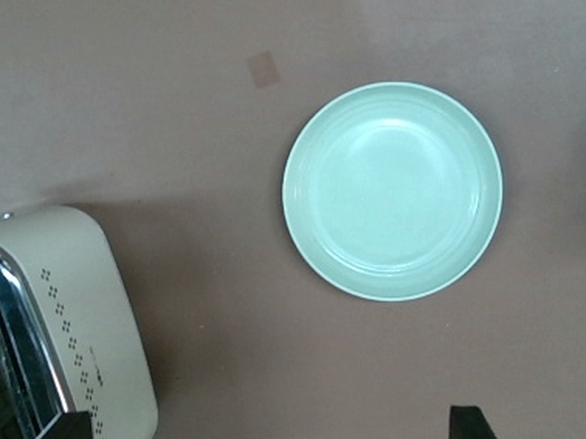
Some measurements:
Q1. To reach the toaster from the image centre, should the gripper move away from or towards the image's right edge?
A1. away from

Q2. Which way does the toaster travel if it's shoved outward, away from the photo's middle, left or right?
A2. left

